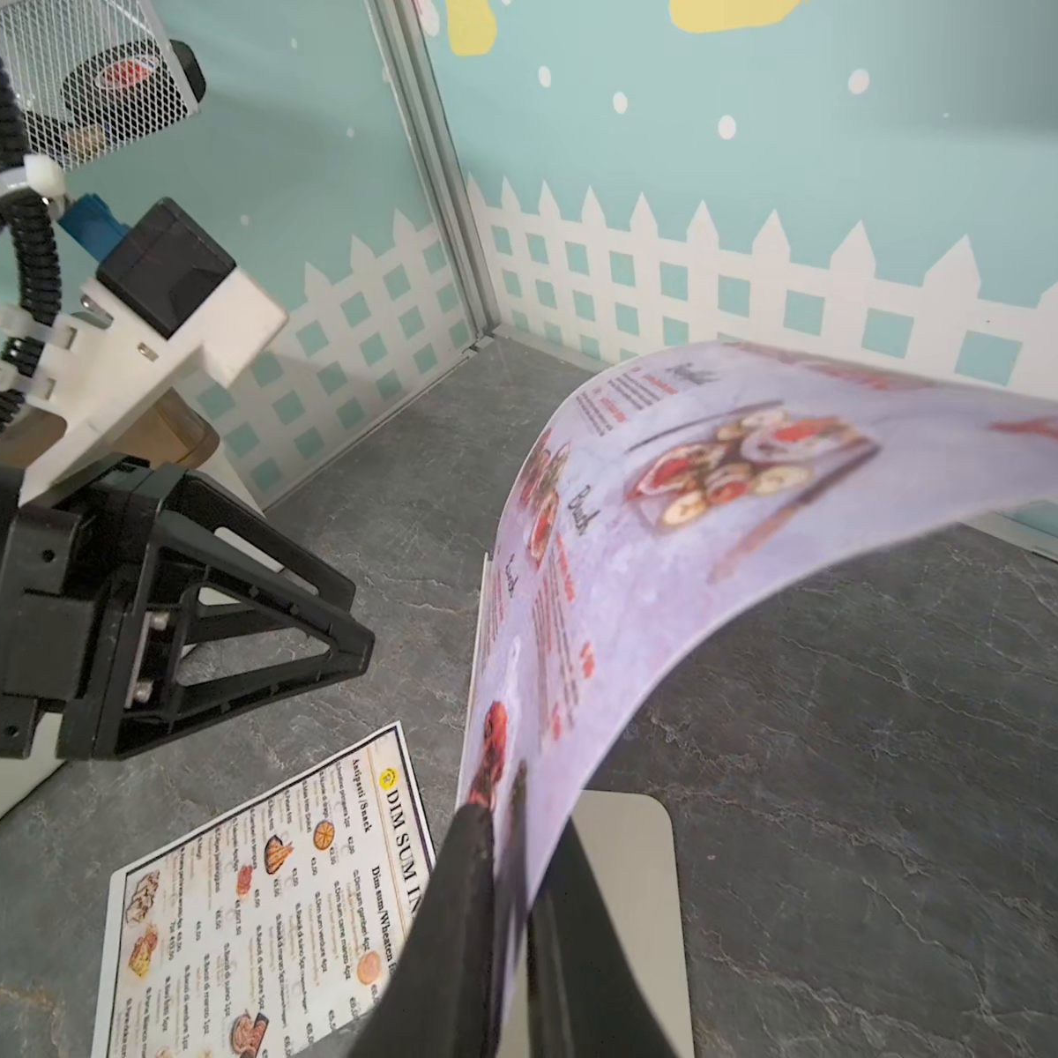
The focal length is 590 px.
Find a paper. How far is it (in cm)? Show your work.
Location: (261, 920)
Opposite edges: (96, 1021), (429, 842)
Size in pixels = √((429 - 96)² + (1021 - 842)²) = 378 px
True size ≈ 20.9 cm
Depth = focal length × true size / size in pixels = 590 × 20.9 / 378 = 32.6 cm
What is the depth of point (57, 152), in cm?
36.4
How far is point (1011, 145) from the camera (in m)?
0.309
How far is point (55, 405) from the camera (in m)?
0.181
